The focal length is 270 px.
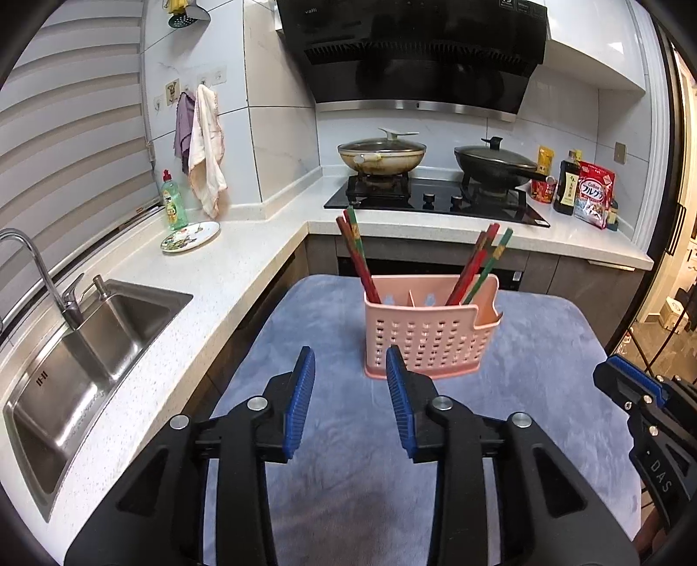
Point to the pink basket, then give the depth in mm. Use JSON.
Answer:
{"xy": [425, 338], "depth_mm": 325}

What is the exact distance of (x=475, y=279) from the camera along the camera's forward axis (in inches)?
13.48

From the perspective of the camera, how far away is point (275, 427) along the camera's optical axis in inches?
2.71

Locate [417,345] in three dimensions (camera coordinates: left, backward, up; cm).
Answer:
(-8.8, -33.3, -8.0)

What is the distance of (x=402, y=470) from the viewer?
263 millimetres

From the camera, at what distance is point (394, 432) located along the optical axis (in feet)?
1.012

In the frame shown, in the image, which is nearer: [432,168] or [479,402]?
[479,402]

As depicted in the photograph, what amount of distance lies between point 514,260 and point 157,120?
1278 millimetres

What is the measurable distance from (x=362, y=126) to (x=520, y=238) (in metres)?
0.845

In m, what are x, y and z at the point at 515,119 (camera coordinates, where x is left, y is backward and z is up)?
(-0.757, -0.877, 0.741)

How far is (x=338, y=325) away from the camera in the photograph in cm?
48.1

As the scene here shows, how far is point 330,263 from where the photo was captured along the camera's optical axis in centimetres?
83.7

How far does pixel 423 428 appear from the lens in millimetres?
68

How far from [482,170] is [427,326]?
0.701 m

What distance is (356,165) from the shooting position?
85.0 cm

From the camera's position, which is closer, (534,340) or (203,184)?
(534,340)

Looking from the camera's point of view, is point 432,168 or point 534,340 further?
point 432,168

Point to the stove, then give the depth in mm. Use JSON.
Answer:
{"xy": [436, 203], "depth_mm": 830}

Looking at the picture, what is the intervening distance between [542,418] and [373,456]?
0.258m
